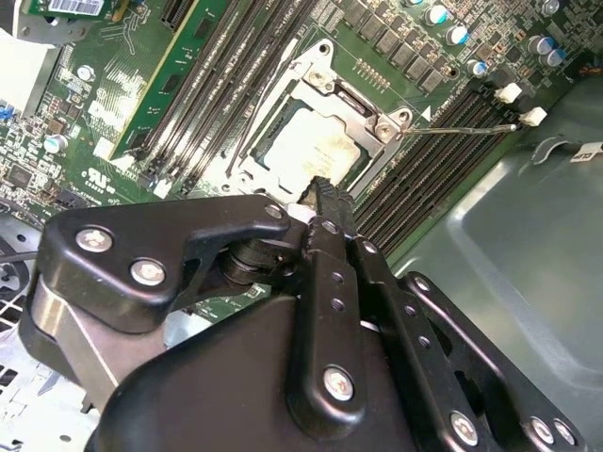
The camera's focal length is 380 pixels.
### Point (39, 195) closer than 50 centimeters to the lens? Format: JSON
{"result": true}

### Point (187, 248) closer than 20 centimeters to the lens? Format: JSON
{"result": true}

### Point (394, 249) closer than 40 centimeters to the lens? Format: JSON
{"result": true}

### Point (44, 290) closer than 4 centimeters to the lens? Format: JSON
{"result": false}

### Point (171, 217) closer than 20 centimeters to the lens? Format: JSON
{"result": true}

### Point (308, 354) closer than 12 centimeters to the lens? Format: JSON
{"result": true}

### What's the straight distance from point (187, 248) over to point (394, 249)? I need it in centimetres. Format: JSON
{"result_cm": 18.0}

